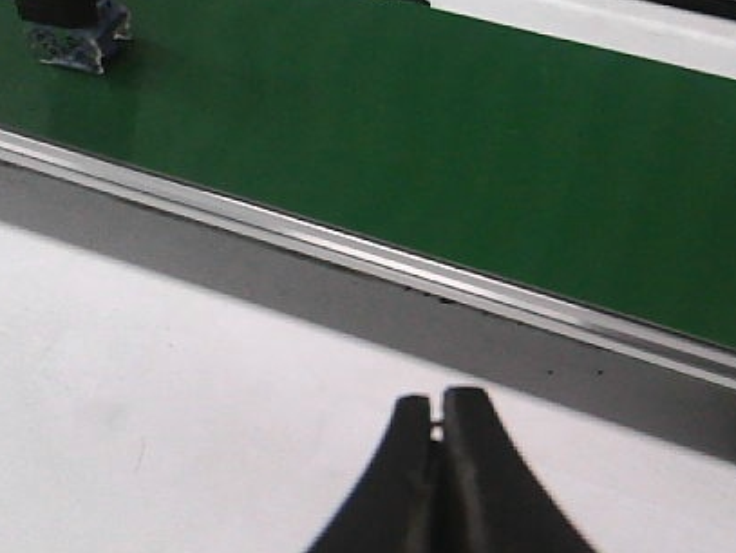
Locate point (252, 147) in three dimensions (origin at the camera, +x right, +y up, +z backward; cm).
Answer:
(-4.8, 5.4, -37.6)

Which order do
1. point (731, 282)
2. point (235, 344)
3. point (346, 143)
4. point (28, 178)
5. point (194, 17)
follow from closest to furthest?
1. point (731, 282)
2. point (346, 143)
3. point (235, 344)
4. point (194, 17)
5. point (28, 178)

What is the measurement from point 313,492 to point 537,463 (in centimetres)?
8.9

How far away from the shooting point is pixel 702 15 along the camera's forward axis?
0.533 metres

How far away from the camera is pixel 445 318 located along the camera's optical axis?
403 mm

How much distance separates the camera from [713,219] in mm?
340

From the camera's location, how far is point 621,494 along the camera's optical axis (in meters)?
0.346

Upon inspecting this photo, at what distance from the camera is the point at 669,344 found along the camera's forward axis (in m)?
0.311

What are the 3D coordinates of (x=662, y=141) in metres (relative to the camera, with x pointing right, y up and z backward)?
(0.125, 0.057, -0.367)

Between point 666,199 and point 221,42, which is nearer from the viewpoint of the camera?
point 666,199

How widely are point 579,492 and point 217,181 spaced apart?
18.8 centimetres

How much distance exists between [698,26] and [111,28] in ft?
1.126

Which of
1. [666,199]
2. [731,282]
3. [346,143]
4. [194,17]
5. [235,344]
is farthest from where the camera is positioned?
[194,17]

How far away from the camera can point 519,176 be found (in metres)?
0.359

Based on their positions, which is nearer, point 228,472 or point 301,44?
point 228,472

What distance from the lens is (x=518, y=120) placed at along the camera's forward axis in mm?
380

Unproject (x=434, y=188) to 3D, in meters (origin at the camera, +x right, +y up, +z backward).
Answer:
(0.027, 0.035, -0.356)

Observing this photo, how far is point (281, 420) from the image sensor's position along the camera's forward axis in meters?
0.376

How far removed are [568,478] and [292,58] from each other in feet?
0.727

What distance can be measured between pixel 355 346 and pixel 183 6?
0.621 feet

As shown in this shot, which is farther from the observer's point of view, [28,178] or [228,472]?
[28,178]

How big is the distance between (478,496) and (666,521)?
28.1 centimetres

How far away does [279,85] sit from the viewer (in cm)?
40.0
